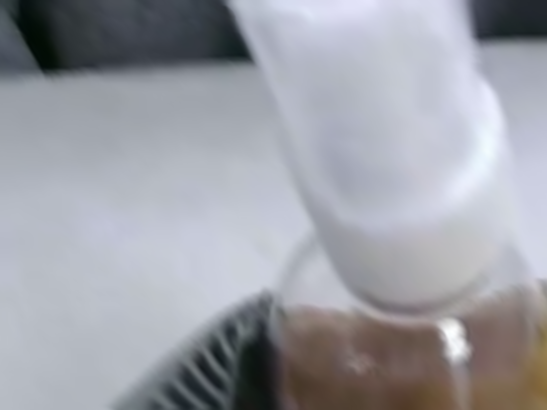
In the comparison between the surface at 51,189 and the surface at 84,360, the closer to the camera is the surface at 84,360.
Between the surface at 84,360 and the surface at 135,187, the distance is 78 mm.
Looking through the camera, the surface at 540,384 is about 112 mm away.
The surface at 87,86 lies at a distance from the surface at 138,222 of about 91 mm.
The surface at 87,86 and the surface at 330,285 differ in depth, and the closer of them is the surface at 330,285.
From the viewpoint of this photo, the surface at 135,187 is 309 mm away.
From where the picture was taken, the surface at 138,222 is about 297 mm away.
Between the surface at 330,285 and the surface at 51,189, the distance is 226 mm.
